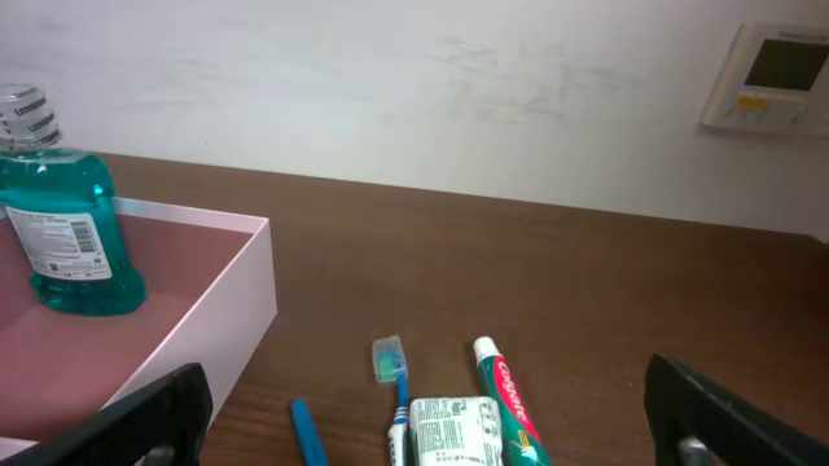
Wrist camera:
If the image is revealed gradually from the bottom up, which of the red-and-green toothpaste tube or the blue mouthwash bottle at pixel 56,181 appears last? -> The blue mouthwash bottle.
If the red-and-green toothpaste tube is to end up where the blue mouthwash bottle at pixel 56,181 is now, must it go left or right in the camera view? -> Left.
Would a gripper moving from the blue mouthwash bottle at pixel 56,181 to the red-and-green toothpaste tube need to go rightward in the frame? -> Yes.
